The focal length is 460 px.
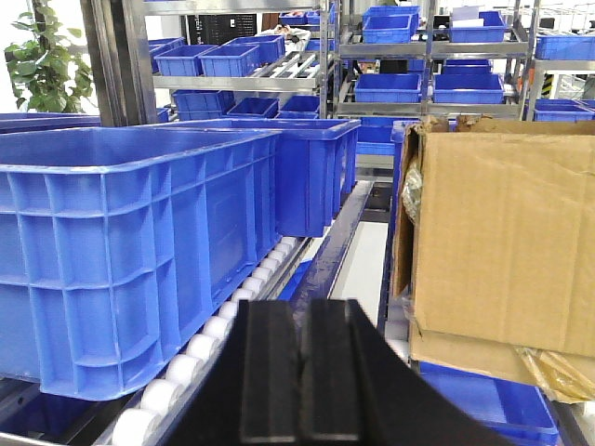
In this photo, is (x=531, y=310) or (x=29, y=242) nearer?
(x=29, y=242)

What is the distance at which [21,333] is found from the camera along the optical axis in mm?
323

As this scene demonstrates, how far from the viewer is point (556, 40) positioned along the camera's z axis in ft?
8.029

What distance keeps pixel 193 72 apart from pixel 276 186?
233.9 centimetres

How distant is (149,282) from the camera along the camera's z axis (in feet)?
1.096

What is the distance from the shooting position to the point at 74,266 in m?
0.298

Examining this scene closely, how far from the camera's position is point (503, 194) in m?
0.329

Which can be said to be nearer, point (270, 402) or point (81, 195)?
point (270, 402)

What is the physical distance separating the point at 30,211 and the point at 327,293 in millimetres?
271

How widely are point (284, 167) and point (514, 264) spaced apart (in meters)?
0.393

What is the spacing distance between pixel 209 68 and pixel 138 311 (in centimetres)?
262.2

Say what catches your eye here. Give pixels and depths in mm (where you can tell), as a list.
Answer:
- cardboard box (502, 233): 333 mm
- green plant (41, 55)

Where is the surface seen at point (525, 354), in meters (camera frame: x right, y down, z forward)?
(0.167, 0.109, 0.345)

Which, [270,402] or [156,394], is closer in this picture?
[270,402]

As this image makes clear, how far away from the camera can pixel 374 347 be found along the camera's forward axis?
92 mm

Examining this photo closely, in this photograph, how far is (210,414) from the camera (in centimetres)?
7.4

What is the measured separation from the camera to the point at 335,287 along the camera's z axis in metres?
0.491

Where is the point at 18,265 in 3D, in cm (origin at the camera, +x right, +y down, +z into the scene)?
(-18.5, 3.9, 30.9)
